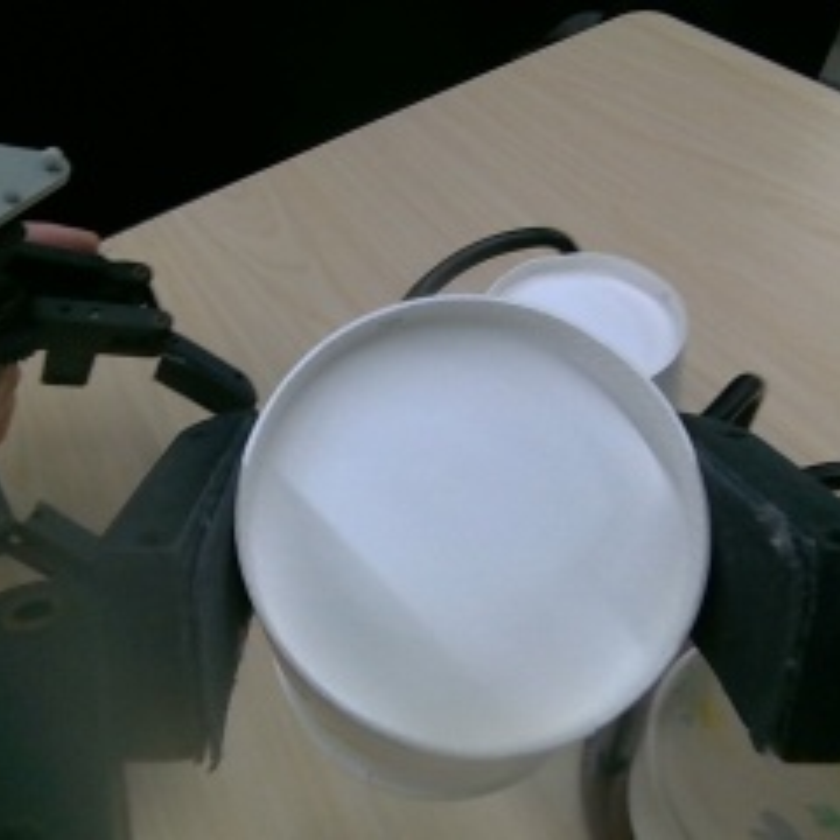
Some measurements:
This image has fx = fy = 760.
Prompt: How wide should I open the fingers to get around the paper cup seen at (470,498)? No need to be exact.
Response: 50 mm.

Prompt: Camera-to-paper cup seen at (470,498) range? No need to be exact.
Response: 83 mm.

